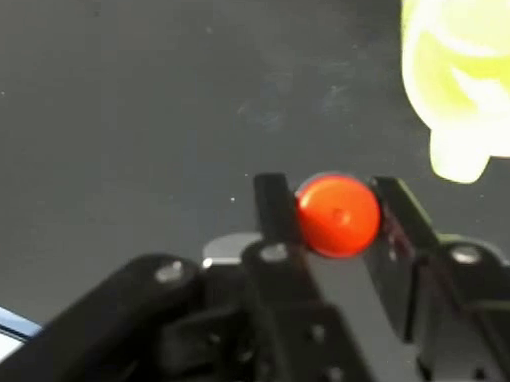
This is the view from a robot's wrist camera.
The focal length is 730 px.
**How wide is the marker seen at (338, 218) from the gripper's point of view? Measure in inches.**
0.7 inches

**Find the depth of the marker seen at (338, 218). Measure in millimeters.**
153 millimeters

